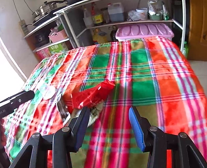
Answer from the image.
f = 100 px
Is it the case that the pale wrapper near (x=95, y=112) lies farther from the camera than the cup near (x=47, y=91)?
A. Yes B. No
B.
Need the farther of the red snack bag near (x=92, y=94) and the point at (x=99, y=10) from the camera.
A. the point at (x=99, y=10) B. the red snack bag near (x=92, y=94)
A.
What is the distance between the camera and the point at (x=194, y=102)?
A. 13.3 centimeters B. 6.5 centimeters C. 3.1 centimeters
A.
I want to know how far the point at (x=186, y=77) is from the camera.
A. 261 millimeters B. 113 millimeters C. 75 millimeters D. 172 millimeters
D.
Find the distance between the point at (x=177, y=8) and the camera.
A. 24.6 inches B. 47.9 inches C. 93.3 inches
A.
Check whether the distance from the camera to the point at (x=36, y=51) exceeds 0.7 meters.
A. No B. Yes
B.
